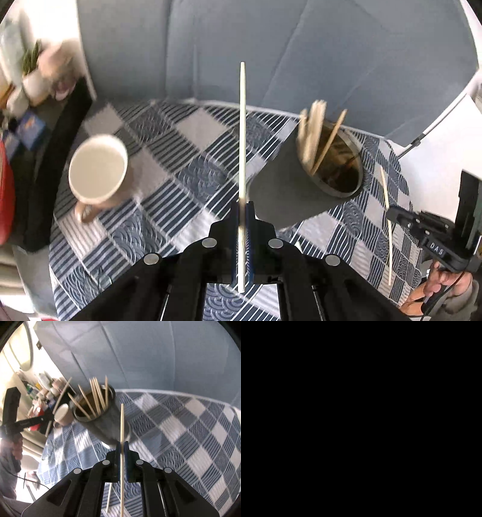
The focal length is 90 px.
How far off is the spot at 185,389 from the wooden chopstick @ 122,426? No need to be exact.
33cm
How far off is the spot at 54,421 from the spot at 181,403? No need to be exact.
58cm
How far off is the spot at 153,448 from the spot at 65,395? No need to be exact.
58cm
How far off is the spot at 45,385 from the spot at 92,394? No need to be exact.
59cm
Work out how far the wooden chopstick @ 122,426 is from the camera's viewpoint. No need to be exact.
14cm
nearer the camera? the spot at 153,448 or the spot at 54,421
the spot at 153,448
